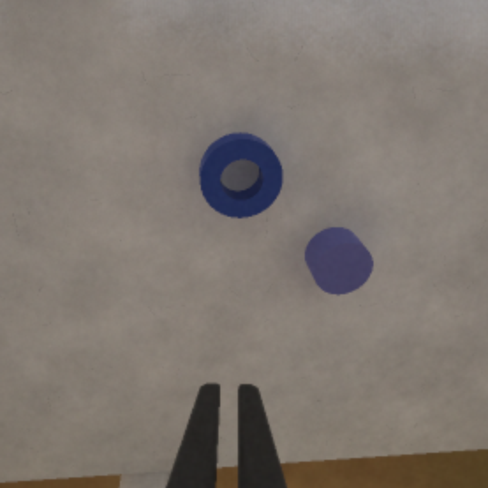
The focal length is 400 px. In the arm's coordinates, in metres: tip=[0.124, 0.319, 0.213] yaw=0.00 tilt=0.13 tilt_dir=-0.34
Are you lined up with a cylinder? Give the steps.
Cylinder: pixel (339, 261)
Spot straight below the gripper: (200, 158)
Error right in the image ≈ 0.110 m
Error up in the image ≈ -0.080 m
Image right, in the arm's axes = (cos(yaw), sin(yaw)) = (cos(0.00), sin(0.00)) = (1.000, 0.000)
Image up, in the arm's axes = (-sin(yaw), cos(yaw)) = (0.000, 1.000)
Move = error right · image right + error up · image up = 0.110 · (1.000, 0.000) + (-0.080) · (0.000, 1.000) = (0.110, -0.080) m
Goal = tip + move = (0.124, 0.319) + (0.110, -0.080) = (0.234, 0.239) m
Length of the move = √(0.110² + (-0.080)²) = 0.136 m
Lined up (within 0.02 m)? 0.136 ≥ 0.02, so no
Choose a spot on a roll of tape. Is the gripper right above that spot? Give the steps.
Roll of tape: pixel (251, 194)
Spot straight below the gripper: (200, 158)
Error right in the image ≈ 0.037 m
Error up in the image ≈ -0.025 m
Image right, in the arm's axes = (cos(yaw), sin(yaw)) = (cos(0.00), sin(0.00)) = (1.000, 0.000)
Image up, in the arm's axes = (-sin(yaw), cos(yaw)) = (0.000, 1.000)
Move = error right · image right + error up · image up = 0.037 · (1.000, 0.000) + (-0.025) · (0.000, 1.000) = (0.037, -0.025) m
Goal = tip + move = (0.124, 0.319) + (0.037, -0.025) = (0.161, 0.294) m
Length of the move = √(0.037² + (-0.025)²) = 0.045 m
Lined up (within 0.02 m)? 0.045 ≥ 0.02, so no
